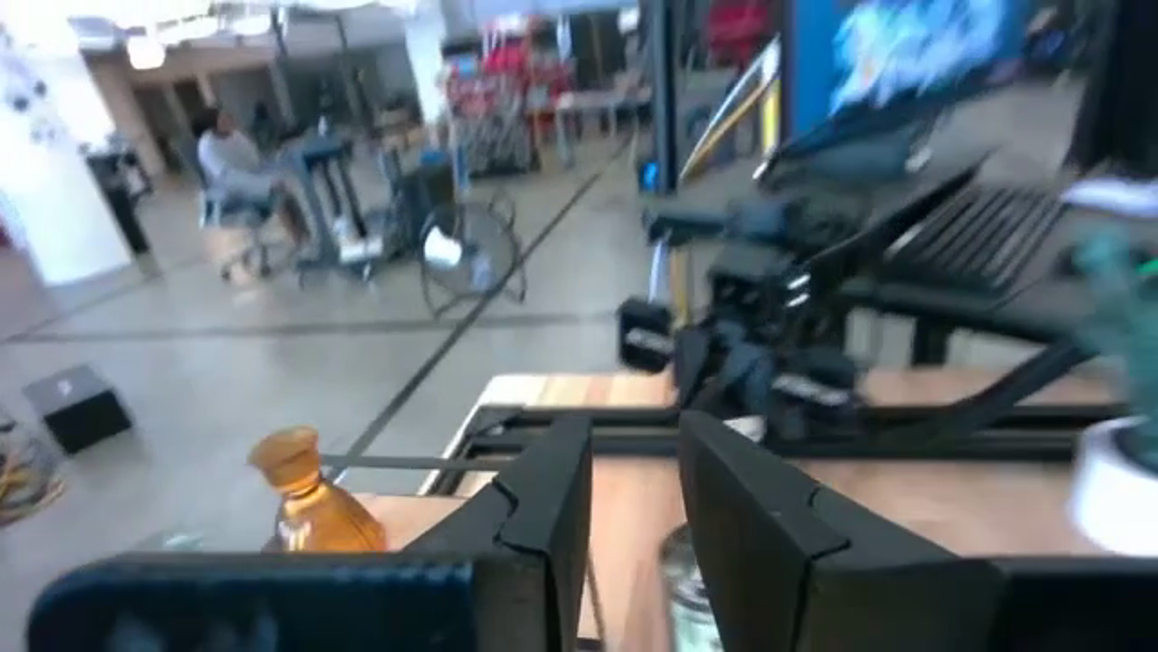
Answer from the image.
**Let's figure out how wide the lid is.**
~0.039 m

